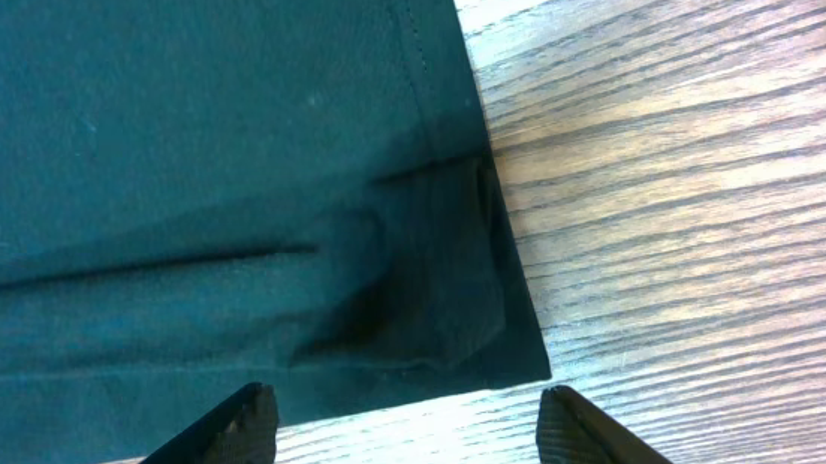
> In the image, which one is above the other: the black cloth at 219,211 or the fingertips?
the black cloth at 219,211
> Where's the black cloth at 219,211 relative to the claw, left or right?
left
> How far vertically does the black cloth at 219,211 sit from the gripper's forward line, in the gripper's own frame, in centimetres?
up 1.2
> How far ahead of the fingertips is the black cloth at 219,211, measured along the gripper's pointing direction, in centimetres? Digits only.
7.4
